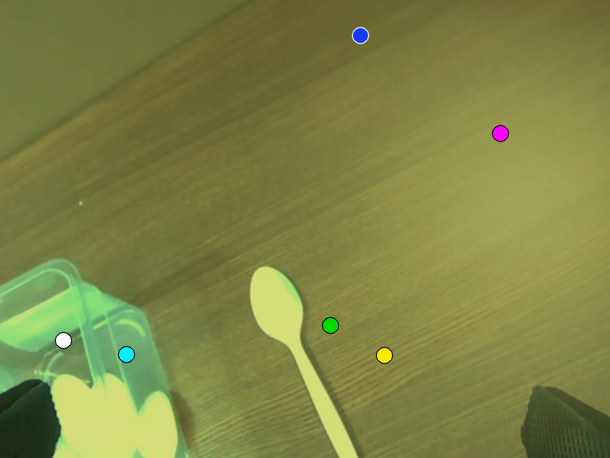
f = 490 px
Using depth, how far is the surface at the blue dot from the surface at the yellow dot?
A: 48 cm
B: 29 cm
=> B
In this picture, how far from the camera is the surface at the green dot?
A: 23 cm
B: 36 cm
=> B
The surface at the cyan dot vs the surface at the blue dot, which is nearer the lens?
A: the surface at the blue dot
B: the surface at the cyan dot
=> B
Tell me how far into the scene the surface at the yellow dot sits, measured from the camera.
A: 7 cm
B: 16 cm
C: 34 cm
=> C
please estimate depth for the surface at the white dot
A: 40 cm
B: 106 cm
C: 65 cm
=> A
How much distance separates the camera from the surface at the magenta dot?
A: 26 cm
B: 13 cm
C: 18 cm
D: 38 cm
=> D
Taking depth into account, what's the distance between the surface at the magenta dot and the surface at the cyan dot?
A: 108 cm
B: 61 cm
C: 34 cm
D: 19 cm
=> C
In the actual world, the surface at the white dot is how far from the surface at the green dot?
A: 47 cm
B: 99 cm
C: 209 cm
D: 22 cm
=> D
